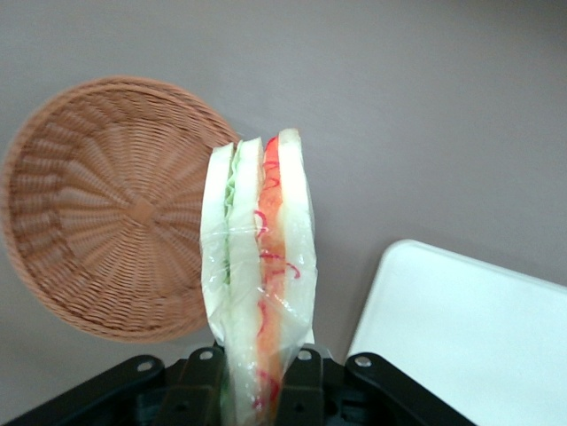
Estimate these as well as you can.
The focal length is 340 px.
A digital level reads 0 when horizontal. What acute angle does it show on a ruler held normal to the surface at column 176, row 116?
26 degrees.

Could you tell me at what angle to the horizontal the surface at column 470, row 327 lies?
1 degree.

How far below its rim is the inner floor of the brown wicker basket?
44 millimeters.

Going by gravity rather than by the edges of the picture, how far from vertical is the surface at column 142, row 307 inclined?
30 degrees.

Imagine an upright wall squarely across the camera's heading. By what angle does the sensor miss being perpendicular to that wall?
6 degrees.

